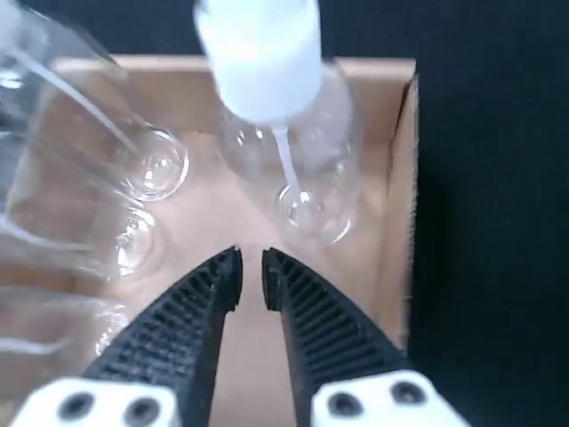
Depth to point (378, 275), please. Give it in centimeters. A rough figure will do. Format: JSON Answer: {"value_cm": 20}
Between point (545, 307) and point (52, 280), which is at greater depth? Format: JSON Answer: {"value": "point (52, 280)"}
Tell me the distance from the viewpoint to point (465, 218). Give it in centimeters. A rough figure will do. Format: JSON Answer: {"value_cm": 21}
